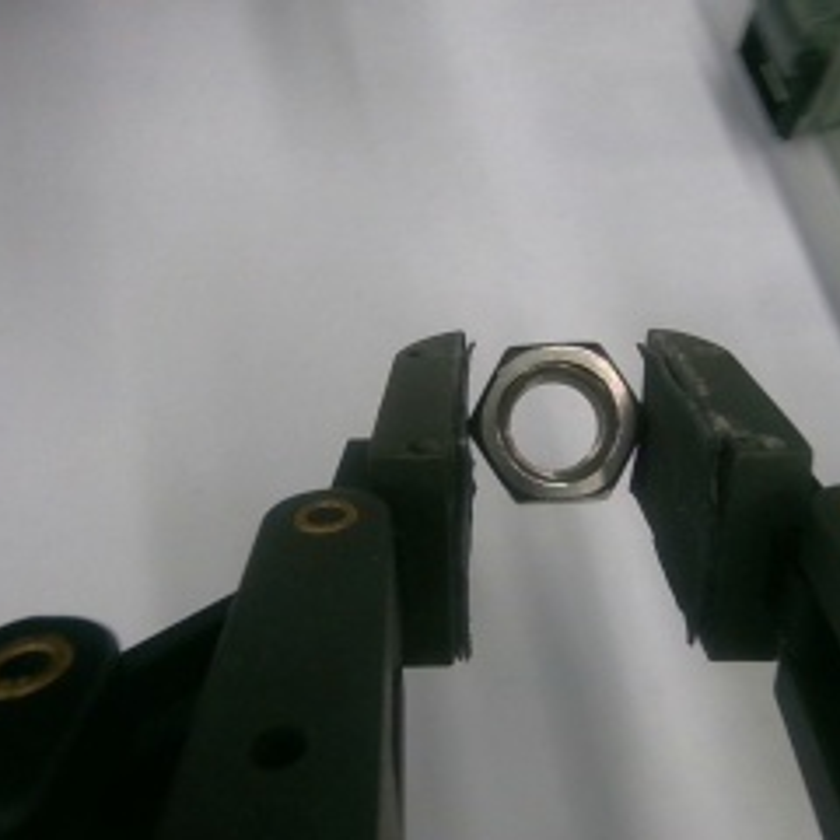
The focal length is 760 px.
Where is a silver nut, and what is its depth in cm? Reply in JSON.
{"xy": [572, 365], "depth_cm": 9.2}
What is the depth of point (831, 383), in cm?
15.9
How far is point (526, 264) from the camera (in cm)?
17.6
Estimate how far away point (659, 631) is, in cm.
14.7
